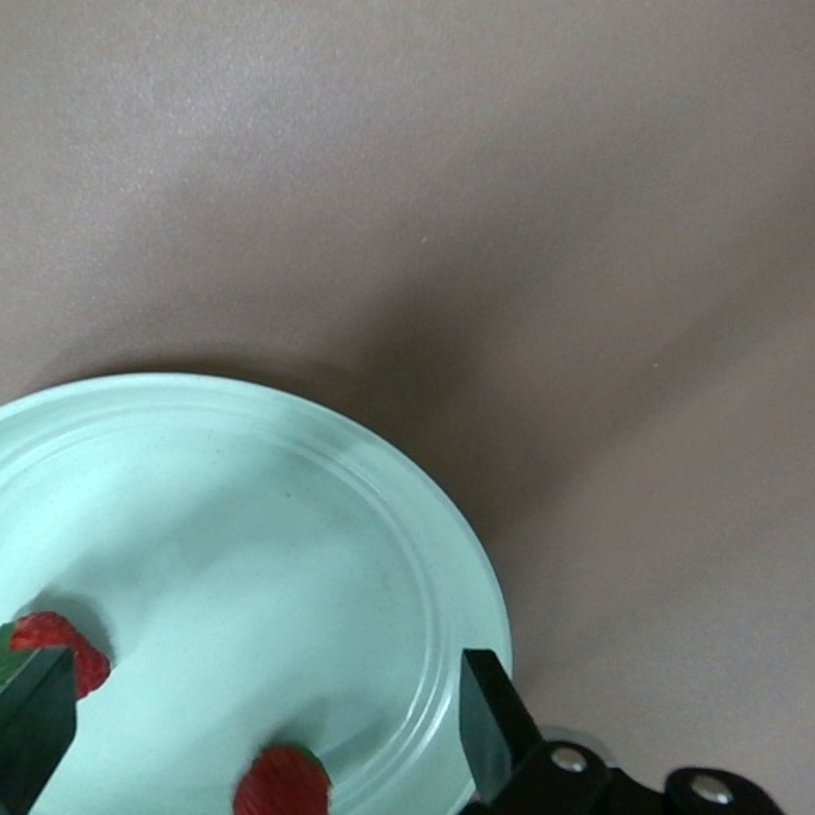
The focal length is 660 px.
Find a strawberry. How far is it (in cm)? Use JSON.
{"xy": [284, 781], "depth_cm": 21.3}
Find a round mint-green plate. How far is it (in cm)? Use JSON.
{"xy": [281, 581], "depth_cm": 20.6}
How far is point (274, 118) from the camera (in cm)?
17.4
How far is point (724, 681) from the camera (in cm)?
23.5
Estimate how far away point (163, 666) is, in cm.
21.2
